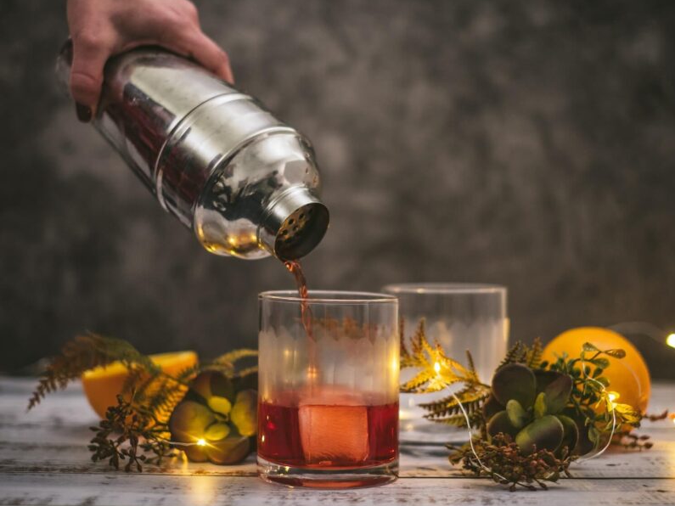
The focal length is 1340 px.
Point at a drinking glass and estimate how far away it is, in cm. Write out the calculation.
Location: (328, 390)
Opposite edges: (328, 292), (328, 486)
Size in the image = 486 − 292 = 194 px
Physical size ≈ 10.7 cm
Depth = focal length × physical size ÷ size in the image = 1340 × 10.7 ÷ 194 = 73.9 cm
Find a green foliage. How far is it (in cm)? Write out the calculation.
Location: (522, 408)
Opposite edges: (402, 386), (646, 438)
Size in the image = √((646 − 402)² + (438 − 386)²) = 249 px
Physical size ≈ 14.5 cm
Depth = focal length × physical size ÷ size in the image = 1340 × 14.5 ÷ 249 = 78.0 cm
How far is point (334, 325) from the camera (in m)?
0.732
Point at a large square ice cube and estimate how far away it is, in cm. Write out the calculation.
Location: (334, 430)
Opposite edges: (299, 407), (368, 452)
Size in the image = √((368 − 299)² + (452 − 407)²) = 82 px
Physical size ≈ 4.5 cm
Depth = focal length × physical size ÷ size in the image = 1340 × 4.5 ÷ 82 = 73.5 cm
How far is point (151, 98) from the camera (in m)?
0.873
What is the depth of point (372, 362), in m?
0.742
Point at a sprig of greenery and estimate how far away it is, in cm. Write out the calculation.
Location: (136, 398)
Opposite edges: (36, 388), (254, 373)
Size in the image = √((254 − 36)² + (388 − 373)²) = 219 px
Physical size ≈ 13.6 cm
Depth = focal length × physical size ÷ size in the image = 1340 × 13.6 ÷ 219 = 83.2 cm
